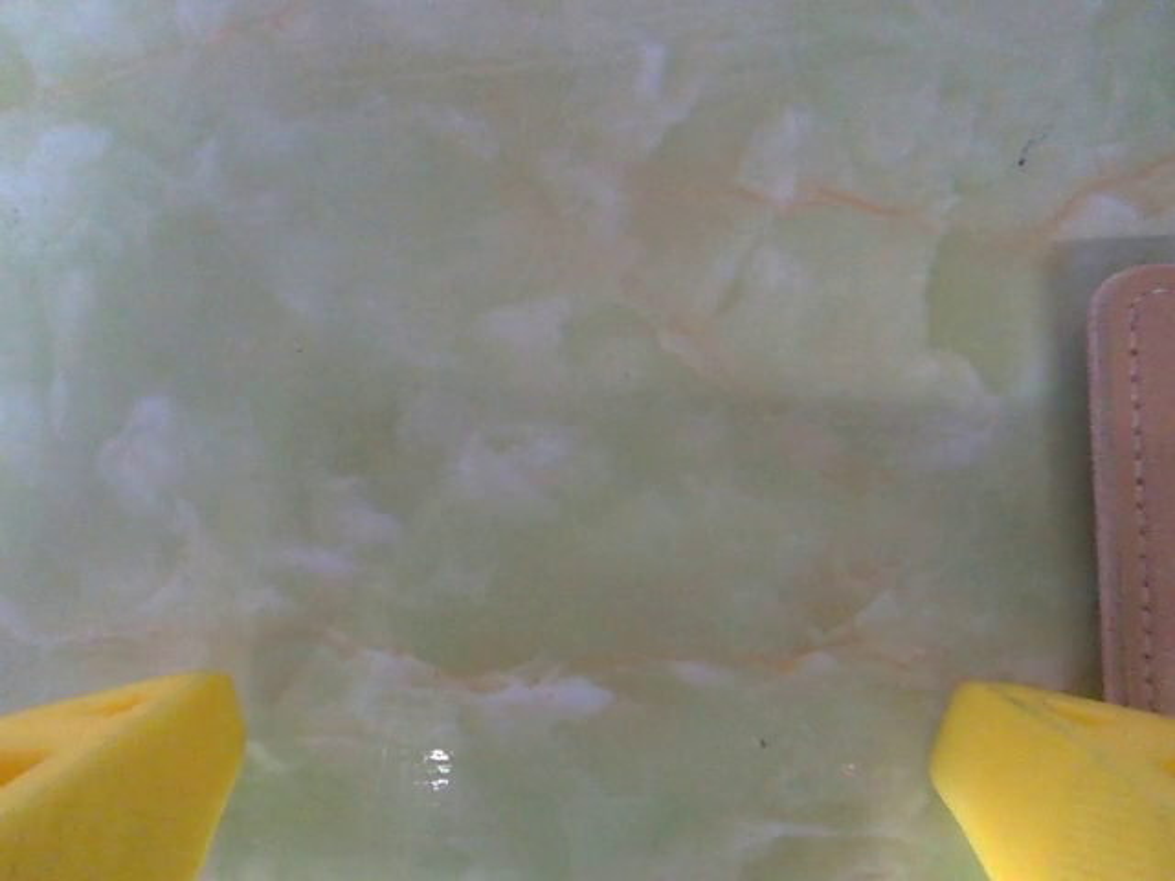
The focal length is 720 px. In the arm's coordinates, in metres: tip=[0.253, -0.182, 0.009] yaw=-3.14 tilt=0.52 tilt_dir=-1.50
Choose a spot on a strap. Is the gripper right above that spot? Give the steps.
Strap: at (1131, 312)
Spot straight below the gripper: (595, 665)
Offset right in the picture ~ 0.066 m
Offset up in the picture ~ 0.046 m
Picture right, in the arm's axes = (cos(yaw), sin(yaw)) = (cos(-3.14), sin(-3.14)) = (-1.000, -0.002)
Picture up, in the arm's axes = (-sin(yaw), cos(yaw)) = (0.002, -1.000)
Move = offset right * picture right + offset up * picture up = 0.066 * (-1.000, -0.002) + 0.046 * (0.002, -1.000) = (-0.066, -0.046) m
Target = tip + move = (0.253, -0.182) + (-0.066, -0.046) = (0.187, -0.228) m
Length of the move = sqrt((-0.066)**2 + (-0.046)**2) = 0.080 m
Lined up (within 0.02 m)? 0.080 >= 0.02, so no
